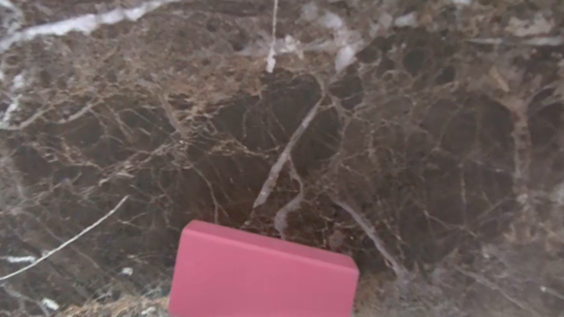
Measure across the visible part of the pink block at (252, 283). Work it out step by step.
Actual size: about 6.0 cm
Edge pixels: (175, 265), (352, 308)
Apparent size = sqrt((352 - 175)^2 + (308 - 265)^2) = 182 px
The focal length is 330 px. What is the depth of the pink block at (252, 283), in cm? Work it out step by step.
Depth = focal length * actual size / apparent size = 330 * 6.0 / 182 = 10.9 cm
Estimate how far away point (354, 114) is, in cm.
12.1
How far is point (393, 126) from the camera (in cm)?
12.1
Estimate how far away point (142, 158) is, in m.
0.127
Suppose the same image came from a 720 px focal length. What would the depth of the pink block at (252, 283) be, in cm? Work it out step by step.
Depth = focal length * actual size / apparent size = 720 * 6.0 / 182 = 23.7 cm
